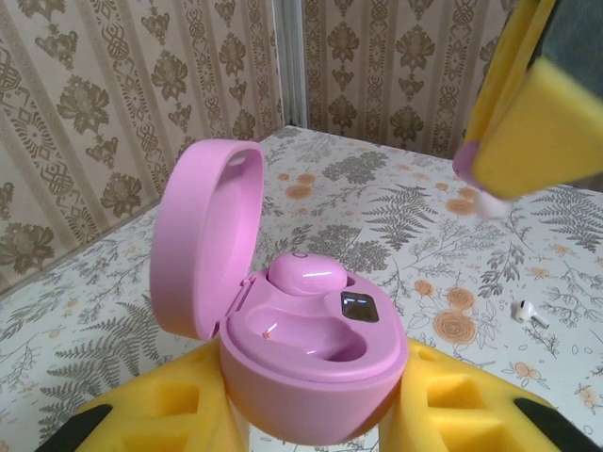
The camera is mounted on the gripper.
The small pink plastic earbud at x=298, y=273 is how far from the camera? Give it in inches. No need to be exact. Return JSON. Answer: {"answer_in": 4}
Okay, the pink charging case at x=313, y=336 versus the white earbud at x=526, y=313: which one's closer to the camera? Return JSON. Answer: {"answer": "pink charging case"}
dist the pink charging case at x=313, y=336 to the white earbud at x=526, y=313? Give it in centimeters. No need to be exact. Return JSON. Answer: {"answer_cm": 36}
